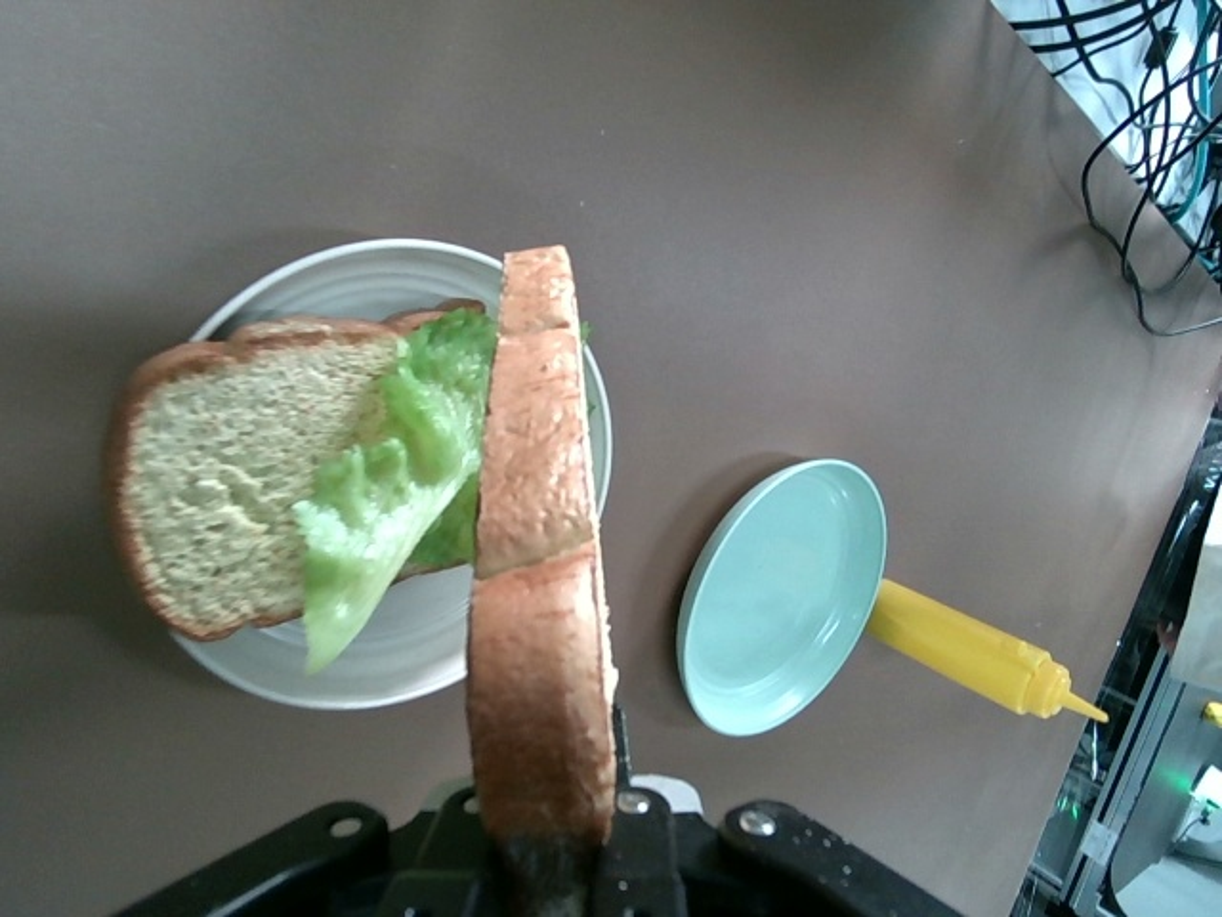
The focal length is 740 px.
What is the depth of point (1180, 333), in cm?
89.7
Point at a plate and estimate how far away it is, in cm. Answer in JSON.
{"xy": [783, 587], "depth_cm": 52.4}
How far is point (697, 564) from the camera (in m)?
0.448
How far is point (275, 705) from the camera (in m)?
0.323
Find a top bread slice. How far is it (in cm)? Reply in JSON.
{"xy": [226, 428], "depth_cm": 23.7}
